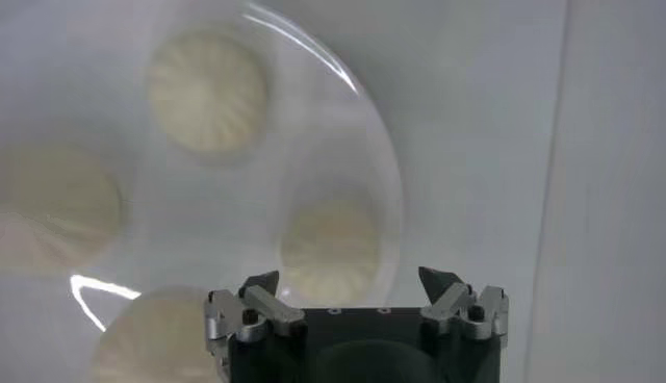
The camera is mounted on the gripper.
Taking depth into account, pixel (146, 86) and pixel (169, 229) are 101 mm apart.
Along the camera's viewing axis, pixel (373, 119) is 270 mm out.
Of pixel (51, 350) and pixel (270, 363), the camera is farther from pixel (51, 350).
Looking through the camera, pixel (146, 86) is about 236 mm away.
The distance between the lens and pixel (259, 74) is 255 mm.
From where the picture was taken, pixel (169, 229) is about 250 mm away.
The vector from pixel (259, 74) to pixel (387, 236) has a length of 165 mm.
